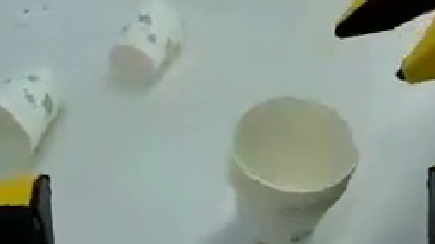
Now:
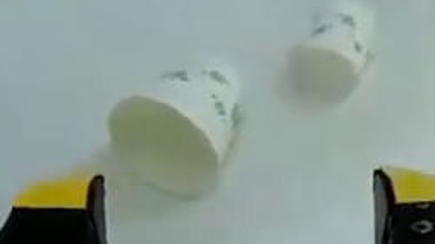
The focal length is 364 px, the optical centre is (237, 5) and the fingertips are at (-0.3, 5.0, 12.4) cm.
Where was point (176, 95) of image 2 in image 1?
out of view
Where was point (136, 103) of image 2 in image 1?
out of view
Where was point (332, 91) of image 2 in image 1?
[141, 79]
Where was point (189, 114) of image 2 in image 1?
[6, 104]
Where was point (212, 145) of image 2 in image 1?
[20, 122]
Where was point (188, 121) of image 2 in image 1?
[5, 109]
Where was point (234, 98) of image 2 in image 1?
[45, 91]
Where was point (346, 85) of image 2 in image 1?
[150, 70]
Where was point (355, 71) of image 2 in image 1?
[153, 59]
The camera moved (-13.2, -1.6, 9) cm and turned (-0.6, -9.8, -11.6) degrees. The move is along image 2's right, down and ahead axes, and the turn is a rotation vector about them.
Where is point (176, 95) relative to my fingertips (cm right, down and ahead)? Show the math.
Match in image 1: out of view, so can't triangulate
Depth ≈ 19.5 cm
Right of the camera ≈ -3.3 cm
Down from the camera ≈ 5.0 cm
Offset = (right, down, depth) - fingertips = (-3.3, 5.0, 19.5) - (-0.3, 5.0, 12.4) = (-3.0, 0.0, 7.1) cm
Between the fingers? no
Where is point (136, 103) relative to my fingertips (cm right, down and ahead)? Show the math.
Match in image 1: out of view, so can't triangulate
Depth ≈ 19.0 cm
Right of the camera ≈ -5.5 cm
Down from the camera ≈ 5.4 cm
Offset = (right, down, depth) - fingertips = (-5.5, 5.4, 19.0) - (-0.3, 5.0, 12.4) = (-5.2, 0.4, 6.6) cm
Between the fingers? no
